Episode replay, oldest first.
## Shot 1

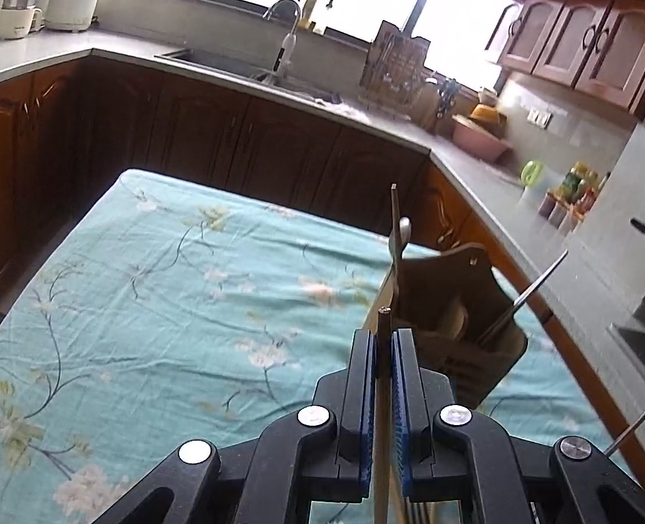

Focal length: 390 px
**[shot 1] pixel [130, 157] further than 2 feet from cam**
Yes.

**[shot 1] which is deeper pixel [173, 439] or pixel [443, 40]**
Pixel [443, 40].

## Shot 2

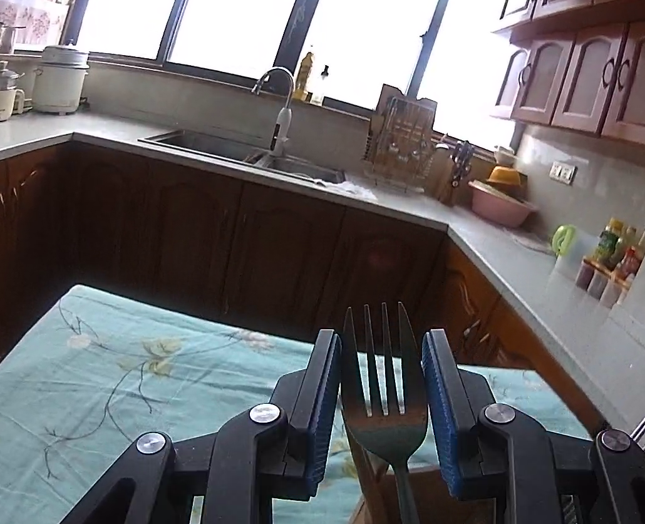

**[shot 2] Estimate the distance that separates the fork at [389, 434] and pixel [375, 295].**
3.6 feet.

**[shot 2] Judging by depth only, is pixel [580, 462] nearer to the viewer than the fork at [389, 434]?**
Yes.

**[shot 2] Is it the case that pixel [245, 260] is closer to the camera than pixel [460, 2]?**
Yes.

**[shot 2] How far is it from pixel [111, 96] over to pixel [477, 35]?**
5.7 feet.

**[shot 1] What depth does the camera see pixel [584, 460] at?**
0.2 feet.

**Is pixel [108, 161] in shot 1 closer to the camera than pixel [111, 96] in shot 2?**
Yes.

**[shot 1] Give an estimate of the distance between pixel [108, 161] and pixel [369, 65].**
3.8 feet.

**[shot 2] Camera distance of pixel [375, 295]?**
3.9 feet.

